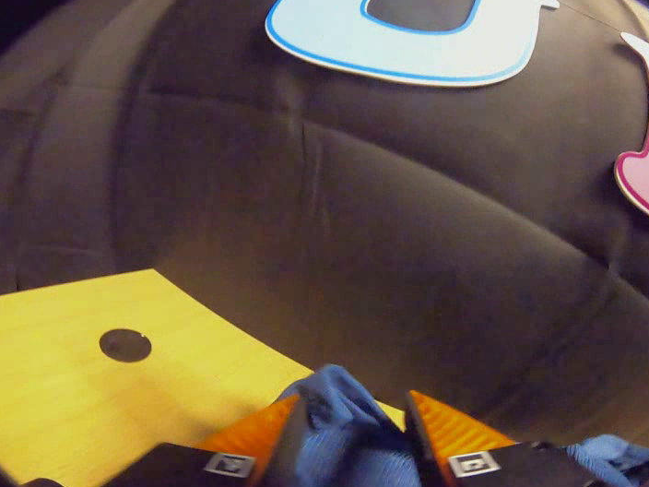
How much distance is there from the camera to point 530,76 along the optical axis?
0.163 meters

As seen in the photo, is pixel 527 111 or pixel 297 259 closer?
pixel 527 111

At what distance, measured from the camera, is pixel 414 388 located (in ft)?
0.797

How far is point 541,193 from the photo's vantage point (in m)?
0.179

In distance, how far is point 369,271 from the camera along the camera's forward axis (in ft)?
0.814

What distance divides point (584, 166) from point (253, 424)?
0.290 meters

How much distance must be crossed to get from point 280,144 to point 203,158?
10.9cm

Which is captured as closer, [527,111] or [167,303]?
[527,111]

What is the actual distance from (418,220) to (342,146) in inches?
3.82

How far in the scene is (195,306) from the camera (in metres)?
0.351

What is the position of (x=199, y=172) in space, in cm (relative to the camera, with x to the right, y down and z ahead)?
(-14.7, -9.6, 31.7)

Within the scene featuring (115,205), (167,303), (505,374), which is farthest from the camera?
(115,205)

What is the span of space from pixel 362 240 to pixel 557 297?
0.176 meters

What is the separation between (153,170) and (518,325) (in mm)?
477

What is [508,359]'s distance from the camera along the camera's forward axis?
0.201 meters

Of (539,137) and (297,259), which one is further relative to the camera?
(297,259)

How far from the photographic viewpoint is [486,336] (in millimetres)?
209

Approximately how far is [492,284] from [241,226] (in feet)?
0.809

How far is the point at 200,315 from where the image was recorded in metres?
0.338

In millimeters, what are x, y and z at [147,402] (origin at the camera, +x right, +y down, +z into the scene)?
(-156, 145, 181)

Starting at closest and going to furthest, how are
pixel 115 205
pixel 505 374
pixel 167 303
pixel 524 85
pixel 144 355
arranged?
pixel 524 85 < pixel 505 374 < pixel 144 355 < pixel 167 303 < pixel 115 205

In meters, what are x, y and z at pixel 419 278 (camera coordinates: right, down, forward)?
(0.078, 0.031, 0.230)

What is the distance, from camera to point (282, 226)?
27.9cm
